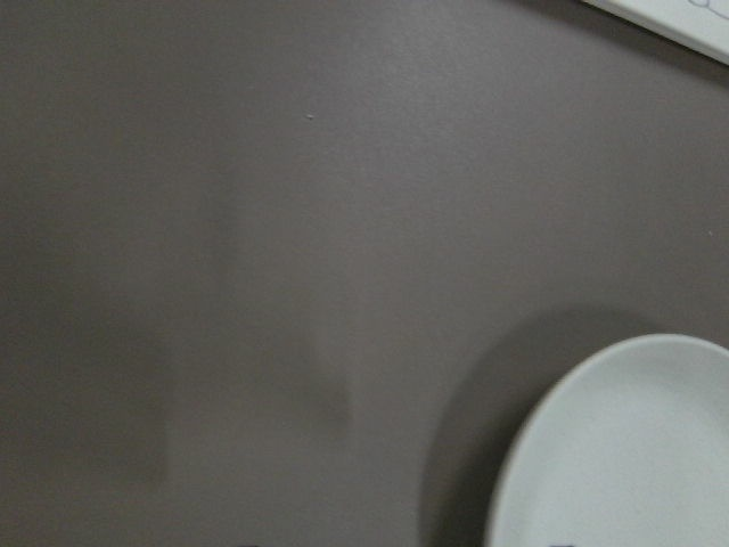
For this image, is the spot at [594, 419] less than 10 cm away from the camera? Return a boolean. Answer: False
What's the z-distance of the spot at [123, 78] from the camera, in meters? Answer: Looks like 0.212 m.
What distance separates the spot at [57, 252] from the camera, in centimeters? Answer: Somewhere near 19.8 cm.
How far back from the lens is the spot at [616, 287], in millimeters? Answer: It's about 277 mm away.
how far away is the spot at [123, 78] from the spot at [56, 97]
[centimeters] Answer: Somewhere around 2.6 cm.
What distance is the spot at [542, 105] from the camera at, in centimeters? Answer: Estimated at 27.4 cm.
